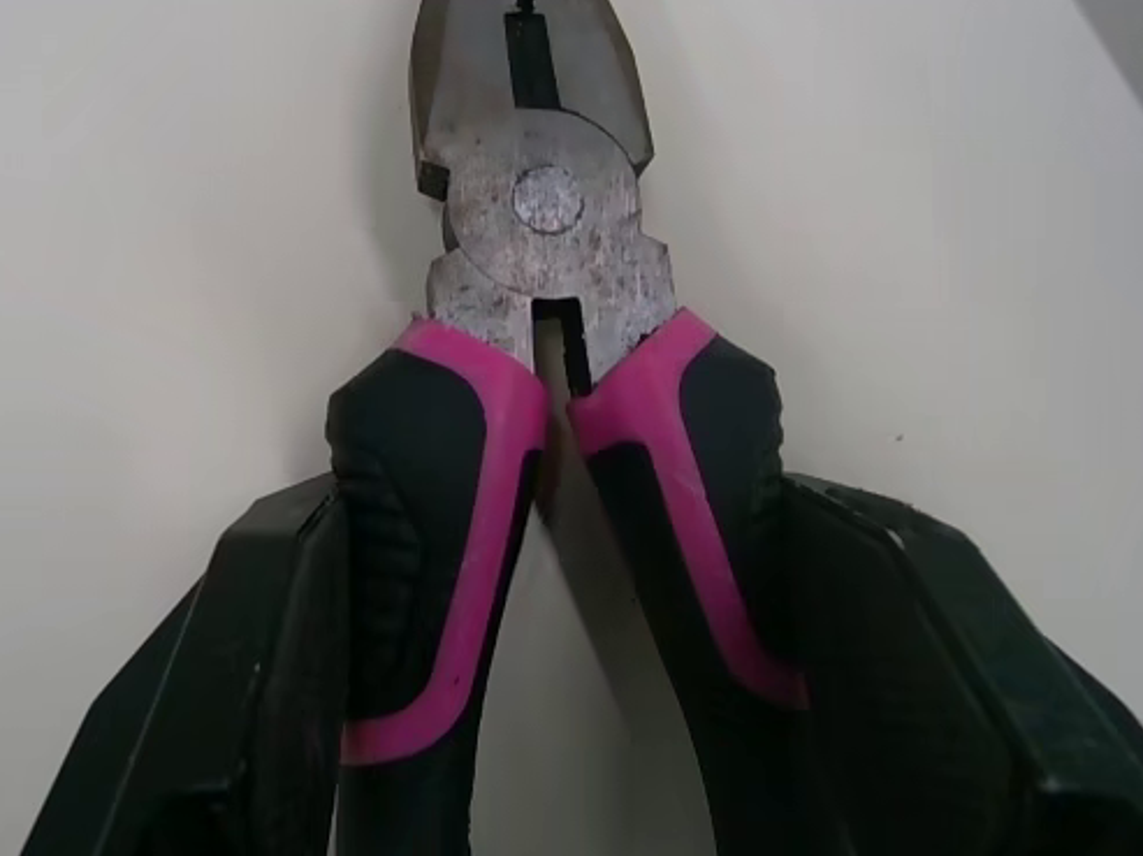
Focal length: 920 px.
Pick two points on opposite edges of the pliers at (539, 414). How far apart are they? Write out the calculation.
Actual size ≈ 4.4 cm
Opposite edges: (327, 419), (777, 409)
Apparent size = √((777 − 327)² + (419 − 409)²) = 450 px
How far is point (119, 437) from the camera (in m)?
0.105
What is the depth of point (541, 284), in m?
0.095
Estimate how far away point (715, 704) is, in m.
0.085
